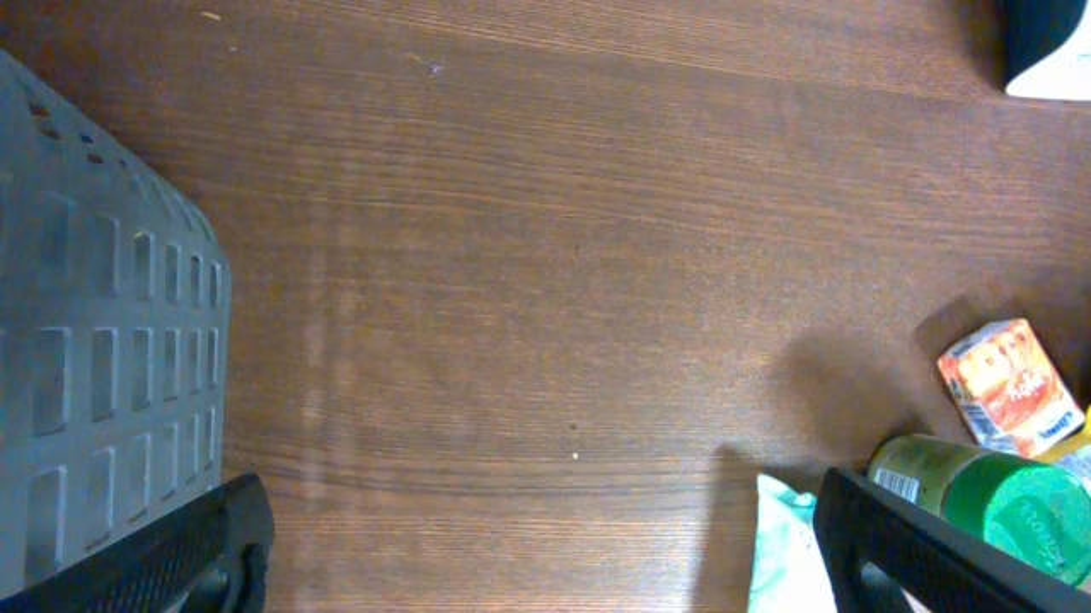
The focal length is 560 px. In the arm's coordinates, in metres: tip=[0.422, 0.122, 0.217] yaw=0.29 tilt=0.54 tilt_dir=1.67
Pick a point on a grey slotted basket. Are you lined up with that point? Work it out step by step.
Grey slotted basket: at (115, 273)
Spot straight below the gripper: (499, 394)
Gap right in the picture: about -0.131 m
Gap up in the picture: about 0.050 m
Picture right, in the arm's axes = (cos(yaw), sin(yaw)) = (cos(0.29), sin(0.29)) = (0.958, 0.286)
Picture up, in the arm's axes = (-sin(yaw), cos(yaw)) = (-0.286, 0.958)
Move = gap right * picture right + gap up * picture up = -0.131 * (0.958, 0.286) + 0.050 * (-0.286, 0.958) = (-0.140, 0.010) m
Target = tip + move = (0.422, 0.122) + (-0.140, 0.010) = (0.282, 0.132) m
Distance to move = sqrt((-0.140)^2 + 0.010^2) = 0.140 m
Lined up (within 0.02 m)? 0.140 >= 0.02, so no
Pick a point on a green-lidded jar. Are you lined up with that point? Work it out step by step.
Green-lidded jar: at (1013, 499)
Spot straight below the gripper: (499, 394)
Gap right in the picture: about 0.249 m
Gap up in the picture: about -0.045 m
Picture right, in the arm's axes = (cos(yaw), sin(yaw)) = (cos(0.29), sin(0.29)) = (0.958, 0.286)
Picture up, in the arm's axes = (-sin(yaw), cos(yaw)) = (-0.286, 0.958)
Move = gap right * picture right + gap up * picture up = 0.249 * (0.958, 0.286) + (-0.045) * (-0.286, 0.958) = (0.251, 0.028) m
Target = tip + move = (0.422, 0.122) + (0.251, 0.028) = (0.673, 0.150) m
Distance to move = sqrt(0.251^2 + 0.028^2) = 0.253 m
Lined up (within 0.02 m)? 0.253 >= 0.02, so no
